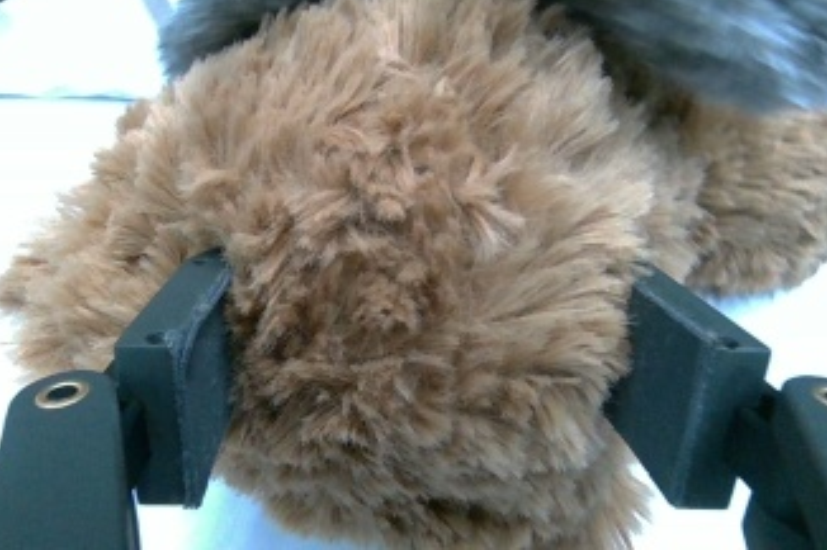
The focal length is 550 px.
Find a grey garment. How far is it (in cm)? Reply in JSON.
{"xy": [749, 19], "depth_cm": 8.3}
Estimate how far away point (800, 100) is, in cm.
8.7
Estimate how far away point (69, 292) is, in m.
0.092
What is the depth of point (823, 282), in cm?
18.1
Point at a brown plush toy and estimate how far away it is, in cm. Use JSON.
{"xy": [440, 173], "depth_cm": 7.6}
